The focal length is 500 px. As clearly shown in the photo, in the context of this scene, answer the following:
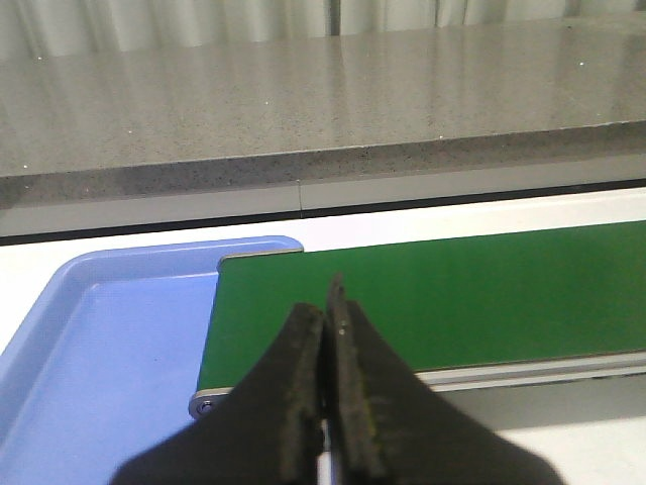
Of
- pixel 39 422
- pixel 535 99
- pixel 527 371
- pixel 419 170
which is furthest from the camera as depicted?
pixel 535 99

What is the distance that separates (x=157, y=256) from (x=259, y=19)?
2.357 feet

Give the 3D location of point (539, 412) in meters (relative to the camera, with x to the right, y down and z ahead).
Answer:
(0.164, 0.144, 0.382)

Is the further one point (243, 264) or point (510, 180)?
point (510, 180)

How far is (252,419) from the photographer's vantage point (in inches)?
2.59

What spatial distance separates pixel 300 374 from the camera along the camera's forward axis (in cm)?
8.0

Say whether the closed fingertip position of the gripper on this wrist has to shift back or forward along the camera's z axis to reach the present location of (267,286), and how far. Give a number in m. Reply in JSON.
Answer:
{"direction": "forward", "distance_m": 0.301}

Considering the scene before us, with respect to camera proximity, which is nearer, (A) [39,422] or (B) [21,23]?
(A) [39,422]

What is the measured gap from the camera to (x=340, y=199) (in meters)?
0.627

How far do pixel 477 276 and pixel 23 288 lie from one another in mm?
473

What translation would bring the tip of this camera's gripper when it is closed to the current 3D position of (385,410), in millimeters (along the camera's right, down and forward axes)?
(9, -7, -48)

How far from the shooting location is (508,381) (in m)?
0.340

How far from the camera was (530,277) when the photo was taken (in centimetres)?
40.6

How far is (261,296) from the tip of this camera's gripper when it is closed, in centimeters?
29.7

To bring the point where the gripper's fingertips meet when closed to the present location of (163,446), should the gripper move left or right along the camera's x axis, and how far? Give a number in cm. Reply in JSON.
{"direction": "left", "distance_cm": 1.9}

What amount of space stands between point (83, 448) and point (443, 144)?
1.524 feet

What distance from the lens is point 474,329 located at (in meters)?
0.361

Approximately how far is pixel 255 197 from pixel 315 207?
0.076m

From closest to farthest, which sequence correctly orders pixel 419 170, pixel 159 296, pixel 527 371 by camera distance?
1. pixel 527 371
2. pixel 159 296
3. pixel 419 170

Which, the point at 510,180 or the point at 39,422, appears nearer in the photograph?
the point at 39,422

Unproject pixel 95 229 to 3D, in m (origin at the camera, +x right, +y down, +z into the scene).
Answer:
(-0.287, 0.009, 0.630)

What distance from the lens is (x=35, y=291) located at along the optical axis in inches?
21.28

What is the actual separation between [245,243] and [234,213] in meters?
0.105

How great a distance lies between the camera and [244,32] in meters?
1.086

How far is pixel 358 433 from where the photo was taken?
6.1 cm

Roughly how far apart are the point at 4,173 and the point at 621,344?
634 millimetres

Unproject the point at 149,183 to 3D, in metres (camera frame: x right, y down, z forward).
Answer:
(-0.207, -0.046, 0.595)
